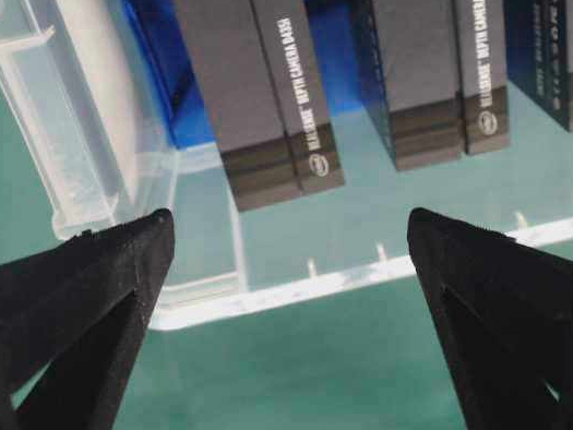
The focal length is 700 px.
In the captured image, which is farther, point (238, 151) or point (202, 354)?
point (202, 354)

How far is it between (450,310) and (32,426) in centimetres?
8.2

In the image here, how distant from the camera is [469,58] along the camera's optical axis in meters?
0.296

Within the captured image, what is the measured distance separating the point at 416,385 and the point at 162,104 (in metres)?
0.300

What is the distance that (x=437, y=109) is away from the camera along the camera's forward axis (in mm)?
307

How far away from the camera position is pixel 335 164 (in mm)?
317

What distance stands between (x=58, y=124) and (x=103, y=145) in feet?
0.079

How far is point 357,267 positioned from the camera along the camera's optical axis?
0.289m

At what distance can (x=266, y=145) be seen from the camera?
30.9cm

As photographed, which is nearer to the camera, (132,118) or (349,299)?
(132,118)

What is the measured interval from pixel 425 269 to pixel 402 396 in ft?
1.357

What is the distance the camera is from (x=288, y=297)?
29.1 cm

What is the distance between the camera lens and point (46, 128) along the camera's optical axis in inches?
9.78

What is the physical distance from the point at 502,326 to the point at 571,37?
224 millimetres

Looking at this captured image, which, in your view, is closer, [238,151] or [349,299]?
[238,151]

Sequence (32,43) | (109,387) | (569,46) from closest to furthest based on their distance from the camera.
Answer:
(109,387)
(32,43)
(569,46)

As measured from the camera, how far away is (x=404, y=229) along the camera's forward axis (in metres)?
0.303

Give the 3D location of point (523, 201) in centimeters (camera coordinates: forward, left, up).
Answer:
(30.4, -10.3, 0.6)

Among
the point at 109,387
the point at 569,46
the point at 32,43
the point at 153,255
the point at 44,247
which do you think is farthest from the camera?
the point at 44,247

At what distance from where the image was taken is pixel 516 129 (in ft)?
1.154

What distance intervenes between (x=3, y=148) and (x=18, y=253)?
0.074 m

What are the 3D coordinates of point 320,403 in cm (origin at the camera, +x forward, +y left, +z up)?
(53.5, -2.6, -14.4)

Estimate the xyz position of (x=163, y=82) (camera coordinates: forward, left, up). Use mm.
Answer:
(373, 67, 72)
